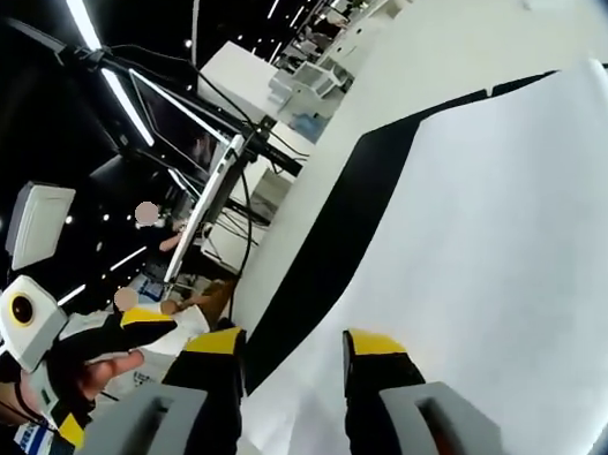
depth reading for the spot at pixel [414, 282] ... 12.0 cm.
camera depth of the spot at pixel [337, 70] ... 256.3 cm.
est. distance the spot at pixel [337, 70] to the spot at pixel [241, 90] ... 186.1 cm.
camera depth of the spot at pixel [477, 214] ... 10.3 cm.
